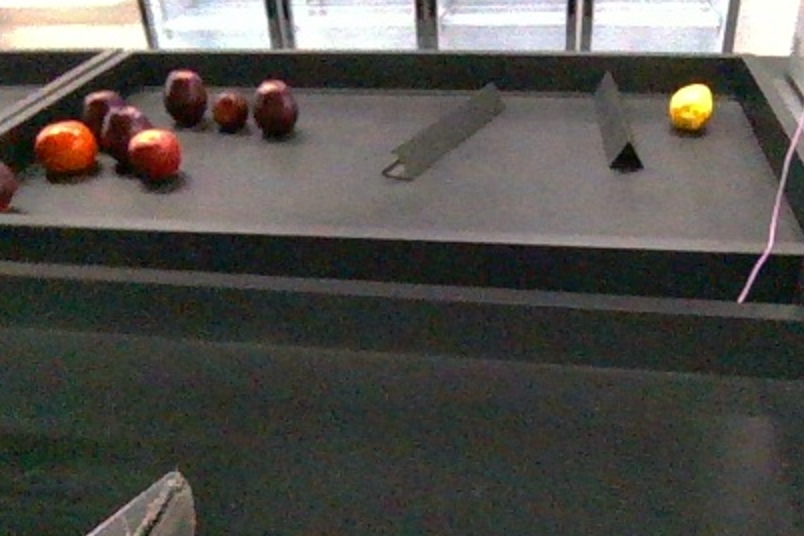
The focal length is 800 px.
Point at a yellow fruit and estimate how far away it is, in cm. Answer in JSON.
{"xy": [693, 107], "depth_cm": 128.6}
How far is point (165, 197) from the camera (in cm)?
114.1
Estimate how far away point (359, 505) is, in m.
0.64
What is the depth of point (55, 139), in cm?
120.8
